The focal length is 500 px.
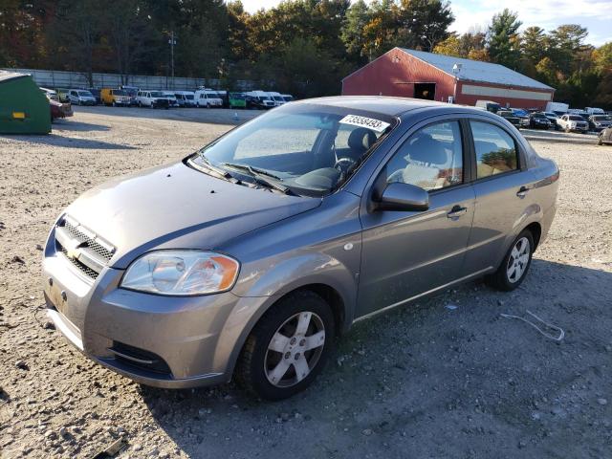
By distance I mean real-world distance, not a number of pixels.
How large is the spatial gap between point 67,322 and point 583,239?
6797 millimetres

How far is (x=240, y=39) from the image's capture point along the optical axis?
7300 centimetres

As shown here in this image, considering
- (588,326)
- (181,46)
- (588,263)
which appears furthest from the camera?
(181,46)

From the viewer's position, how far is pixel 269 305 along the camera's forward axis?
2.76 m

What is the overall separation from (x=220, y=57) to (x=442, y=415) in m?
68.6

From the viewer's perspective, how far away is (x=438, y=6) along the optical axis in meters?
76.3

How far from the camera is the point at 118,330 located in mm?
2594

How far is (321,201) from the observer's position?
123 inches

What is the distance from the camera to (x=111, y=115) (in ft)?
100

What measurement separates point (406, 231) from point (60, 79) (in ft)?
198

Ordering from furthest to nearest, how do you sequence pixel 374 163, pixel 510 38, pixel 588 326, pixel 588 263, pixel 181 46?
1. pixel 510 38
2. pixel 181 46
3. pixel 588 263
4. pixel 588 326
5. pixel 374 163

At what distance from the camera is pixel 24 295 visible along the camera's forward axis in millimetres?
4188

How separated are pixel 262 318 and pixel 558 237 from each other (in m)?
5.78

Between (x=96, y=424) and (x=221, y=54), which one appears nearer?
(x=96, y=424)

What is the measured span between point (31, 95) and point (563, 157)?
1887 centimetres

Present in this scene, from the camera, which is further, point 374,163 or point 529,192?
point 529,192

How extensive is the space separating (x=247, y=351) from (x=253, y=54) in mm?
74650

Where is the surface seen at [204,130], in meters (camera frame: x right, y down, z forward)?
(-4.78, -4.64, 23.50)

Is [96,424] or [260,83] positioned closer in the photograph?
[96,424]

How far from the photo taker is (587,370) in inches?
147

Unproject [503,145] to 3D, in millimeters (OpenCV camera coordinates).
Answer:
(1798, -762, 4562)

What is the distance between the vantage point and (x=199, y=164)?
389cm

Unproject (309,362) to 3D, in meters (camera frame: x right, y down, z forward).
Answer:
(0.02, 0.84, 3.17)
